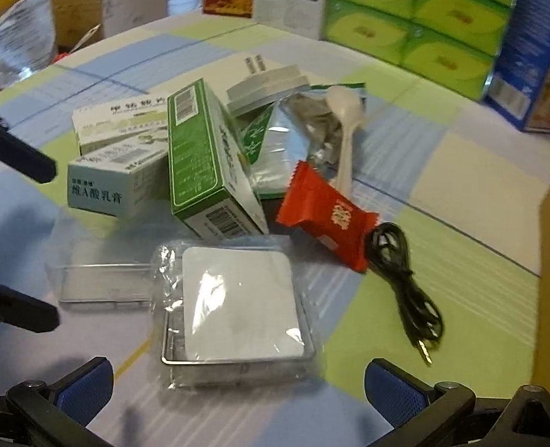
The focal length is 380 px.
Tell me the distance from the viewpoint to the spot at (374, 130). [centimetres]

38.1

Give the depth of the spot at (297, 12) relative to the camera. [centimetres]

56.3

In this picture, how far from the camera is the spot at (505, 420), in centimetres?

6.5

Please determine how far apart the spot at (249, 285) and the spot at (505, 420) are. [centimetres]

13.0

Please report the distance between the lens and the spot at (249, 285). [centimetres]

17.8

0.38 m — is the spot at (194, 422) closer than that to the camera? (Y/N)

Y

